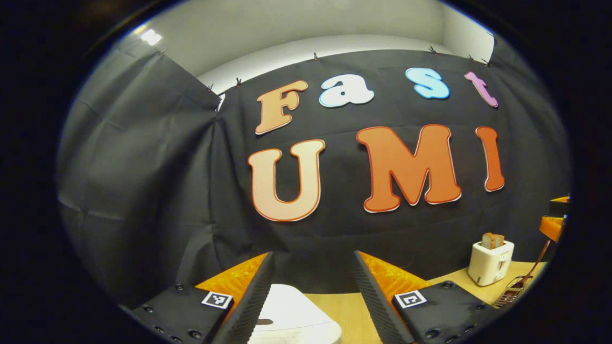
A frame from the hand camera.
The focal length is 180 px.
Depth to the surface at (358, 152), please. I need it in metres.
Approximately 0.395 m.
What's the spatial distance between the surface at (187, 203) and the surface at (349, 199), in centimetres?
Approximately 57.0 cm.
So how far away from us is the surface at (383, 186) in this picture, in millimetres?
Approximately 354 mm.
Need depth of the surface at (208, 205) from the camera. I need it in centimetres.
Approximately 57.9 cm.
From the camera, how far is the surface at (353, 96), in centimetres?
Approximately 46.2 cm.
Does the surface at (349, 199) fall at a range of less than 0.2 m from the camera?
No.
